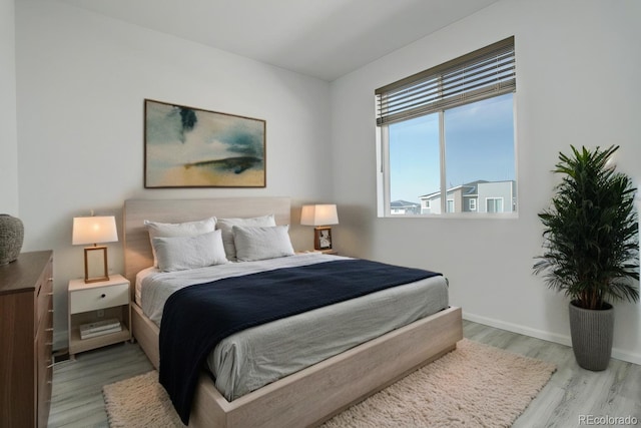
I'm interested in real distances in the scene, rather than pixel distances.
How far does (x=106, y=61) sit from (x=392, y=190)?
3.29 metres

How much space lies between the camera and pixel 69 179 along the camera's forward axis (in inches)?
112

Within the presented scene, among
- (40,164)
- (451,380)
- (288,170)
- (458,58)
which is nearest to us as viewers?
(451,380)

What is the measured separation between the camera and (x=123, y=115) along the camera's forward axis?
311cm

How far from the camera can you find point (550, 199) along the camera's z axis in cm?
267

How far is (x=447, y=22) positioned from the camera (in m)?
3.29

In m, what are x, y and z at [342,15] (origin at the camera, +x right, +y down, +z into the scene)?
(0.20, -1.87, 3.12)

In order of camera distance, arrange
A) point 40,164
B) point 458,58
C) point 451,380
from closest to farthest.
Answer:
point 451,380 → point 40,164 → point 458,58

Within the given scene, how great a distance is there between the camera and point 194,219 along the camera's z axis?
3.41 m

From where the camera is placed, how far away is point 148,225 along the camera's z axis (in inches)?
120

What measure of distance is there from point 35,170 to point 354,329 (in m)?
2.82

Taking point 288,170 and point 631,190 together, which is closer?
point 631,190

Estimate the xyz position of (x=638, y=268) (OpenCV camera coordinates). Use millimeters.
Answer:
(2083, 354, 2168)

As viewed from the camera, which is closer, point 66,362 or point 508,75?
point 66,362

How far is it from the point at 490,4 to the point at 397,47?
1028 millimetres

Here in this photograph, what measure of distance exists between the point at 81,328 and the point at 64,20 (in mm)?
2601

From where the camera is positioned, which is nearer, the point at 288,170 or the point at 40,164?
the point at 40,164

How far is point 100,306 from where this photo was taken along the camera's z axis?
267 cm

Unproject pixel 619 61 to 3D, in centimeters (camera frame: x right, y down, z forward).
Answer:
(213, -108, 236)

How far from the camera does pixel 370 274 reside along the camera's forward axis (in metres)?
2.51

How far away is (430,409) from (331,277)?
3.28 ft

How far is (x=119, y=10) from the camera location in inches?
116

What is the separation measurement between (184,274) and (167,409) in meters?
1.00
